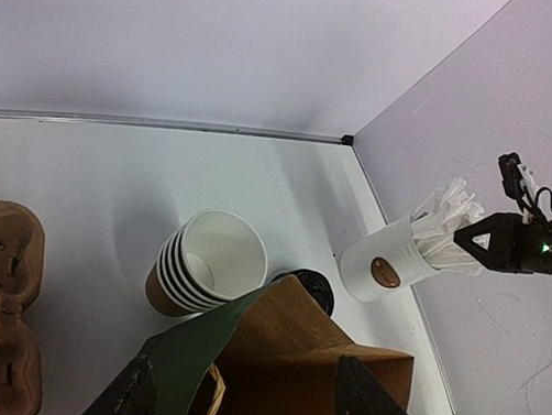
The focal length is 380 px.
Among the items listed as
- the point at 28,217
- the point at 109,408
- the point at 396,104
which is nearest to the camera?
the point at 109,408

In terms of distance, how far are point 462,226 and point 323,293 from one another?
0.211 m

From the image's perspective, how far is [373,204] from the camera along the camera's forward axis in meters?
0.770

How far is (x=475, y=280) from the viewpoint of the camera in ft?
2.123

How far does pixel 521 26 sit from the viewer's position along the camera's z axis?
0.537 m

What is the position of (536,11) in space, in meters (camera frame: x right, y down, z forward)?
(0.490, -0.347, 0.510)

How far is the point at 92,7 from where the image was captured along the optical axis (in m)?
0.339

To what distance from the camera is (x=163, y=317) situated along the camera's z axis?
16.17 inches

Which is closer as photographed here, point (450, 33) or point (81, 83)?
point (81, 83)

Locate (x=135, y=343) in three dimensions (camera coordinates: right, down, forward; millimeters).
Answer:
(-153, 154, 376)

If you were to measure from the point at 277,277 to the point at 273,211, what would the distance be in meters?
0.112

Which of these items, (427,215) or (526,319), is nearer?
(427,215)

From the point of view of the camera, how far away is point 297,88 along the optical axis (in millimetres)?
623

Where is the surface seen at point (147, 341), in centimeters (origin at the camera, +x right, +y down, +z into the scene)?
(-13.7, 14.8, 37.5)

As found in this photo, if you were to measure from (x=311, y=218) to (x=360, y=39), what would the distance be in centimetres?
31.0

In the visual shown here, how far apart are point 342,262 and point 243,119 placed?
0.304 metres

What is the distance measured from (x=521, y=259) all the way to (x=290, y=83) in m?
0.441

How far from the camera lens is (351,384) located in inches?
3.27

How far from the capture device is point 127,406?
69 millimetres

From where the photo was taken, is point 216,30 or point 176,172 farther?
point 176,172

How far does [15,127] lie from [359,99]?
0.615 m

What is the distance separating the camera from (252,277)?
0.359 m

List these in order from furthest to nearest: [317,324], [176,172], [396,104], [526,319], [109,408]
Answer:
[396,104]
[526,319]
[176,172]
[317,324]
[109,408]
